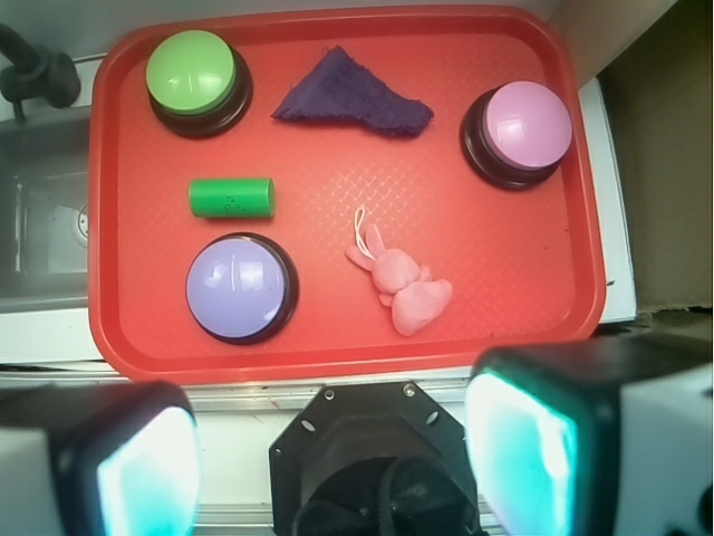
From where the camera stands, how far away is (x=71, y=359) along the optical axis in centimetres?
29.8

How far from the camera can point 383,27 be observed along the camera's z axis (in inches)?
12.36

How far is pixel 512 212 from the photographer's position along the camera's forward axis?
0.998ft

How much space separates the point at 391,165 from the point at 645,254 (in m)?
0.231

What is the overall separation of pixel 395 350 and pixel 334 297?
64mm

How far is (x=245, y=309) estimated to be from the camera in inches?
10.41

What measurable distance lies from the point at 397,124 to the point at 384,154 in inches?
1.02

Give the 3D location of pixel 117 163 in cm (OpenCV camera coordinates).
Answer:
(-19.1, -9.5, 30.7)

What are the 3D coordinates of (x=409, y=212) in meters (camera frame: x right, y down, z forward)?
(0.058, -0.050, 0.303)

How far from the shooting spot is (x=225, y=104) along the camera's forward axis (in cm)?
29.5

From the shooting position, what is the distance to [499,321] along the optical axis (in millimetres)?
296

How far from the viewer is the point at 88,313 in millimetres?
283

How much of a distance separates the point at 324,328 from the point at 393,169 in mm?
143

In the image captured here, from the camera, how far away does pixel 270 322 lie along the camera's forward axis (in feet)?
0.879

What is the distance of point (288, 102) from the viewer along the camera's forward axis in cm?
30.0

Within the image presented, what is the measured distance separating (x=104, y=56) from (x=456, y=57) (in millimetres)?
323

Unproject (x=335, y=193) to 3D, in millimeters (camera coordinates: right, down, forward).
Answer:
(-3, -66, 304)

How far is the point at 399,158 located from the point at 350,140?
4.4cm
